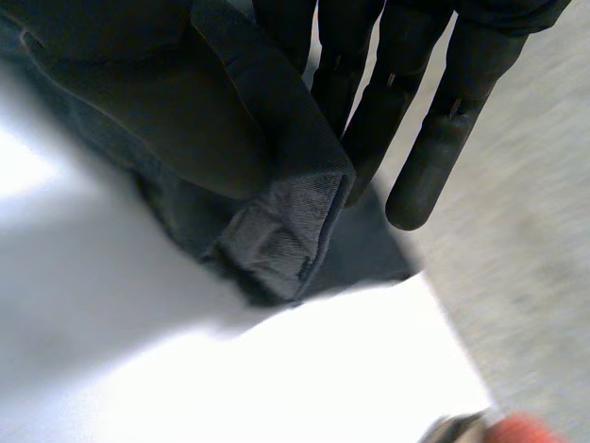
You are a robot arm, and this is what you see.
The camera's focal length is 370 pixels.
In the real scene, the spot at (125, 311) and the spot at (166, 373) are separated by 3.1 cm, point to point.
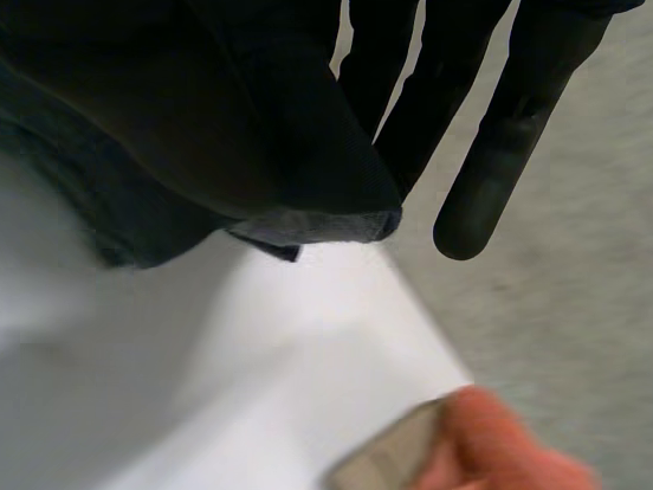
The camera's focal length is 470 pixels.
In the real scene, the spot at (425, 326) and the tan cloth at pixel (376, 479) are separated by 36.8 cm, point to point.
